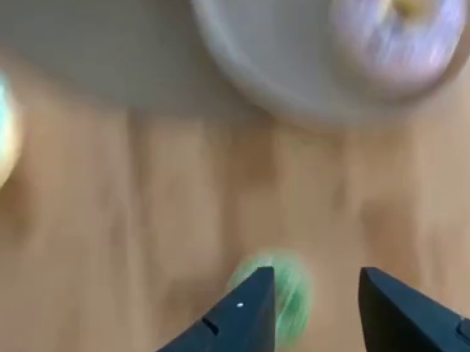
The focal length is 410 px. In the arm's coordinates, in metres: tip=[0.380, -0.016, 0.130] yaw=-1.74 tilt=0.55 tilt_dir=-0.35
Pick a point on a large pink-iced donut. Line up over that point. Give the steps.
Large pink-iced donut: pixel (397, 20)
Going straight down, the gripper lands at: (275, 285)
Offset right in the image ≈ 0.066 m
Offset up in the image ≈ 0.151 m
Image right, in the arm's axes = (cos(yaw), sin(yaw)) = (cos(-1.74), sin(-1.74)) = (-0.168, -0.986)
Image up, in the arm's axes = (-sin(yaw), cos(yaw)) = (0.986, -0.168)
Move = offset right × image right + offset up × image up = 0.066 × (-0.168, -0.986) + 0.151 × (0.986, -0.168) = (0.138, -0.090) m
Target = tip + move = (0.380, -0.016) + (0.138, -0.090) = (0.518, -0.106) m
Distance to move = √(0.138² + (-0.090)²) = 0.165 m
Lined up to begin with (within 0.02 m)? 0.165 ≥ 0.02, so no
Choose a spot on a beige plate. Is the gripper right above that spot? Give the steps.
Beige plate: pixel (265, 25)
Going straight down, the gripper lands at: (275, 285)
Offset right in the image ≈ -0.008 m
Offset up in the image ≈ 0.161 m
Image right, in the arm's axes = (cos(yaw), sin(yaw)) = (cos(-1.74), sin(-1.74)) = (-0.168, -0.986)
Image up, in the arm's axes = (-sin(yaw), cos(yaw)) = (0.986, -0.168)
Move = offset right × image right + offset up × image up = -0.008 × (-0.168, -0.986) + 0.161 × (0.986, -0.168) = (0.160, -0.019) m
Target = tip + move = (0.380, -0.016) + (0.160, -0.019) = (0.540, -0.035) m
Distance to move = √(0.160² + (-0.019)²) = 0.161 m
Lined up (within 0.02 m)? 0.161 ≥ 0.02, so no
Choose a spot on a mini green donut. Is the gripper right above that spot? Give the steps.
Mini green donut: pixel (293, 280)
Going straight down, the gripper lands at: (275, 285)
Offset right in the image ≈ 0.009 m
Offset up in the image ≈ 0.003 m
Image right, in the arm's axes = (cos(yaw), sin(yaw)) = (cos(-1.74), sin(-1.74)) = (-0.168, -0.986)
Image up, in the arm's axes = (-sin(yaw), cos(yaw)) = (0.986, -0.168)
Move = offset right × image right + offset up × image up = 0.009 × (-0.168, -0.986) + 0.003 × (0.986, -0.168) = (0.001, -0.009) m
Target = tip + move = (0.380, -0.016) + (0.001, -0.009) = (0.381, -0.025) m
Distance to move = √(0.001² + (-0.009)²) = 0.009 m
Lined up (within 0.02 m)? 0.009 < 0.02, so yes
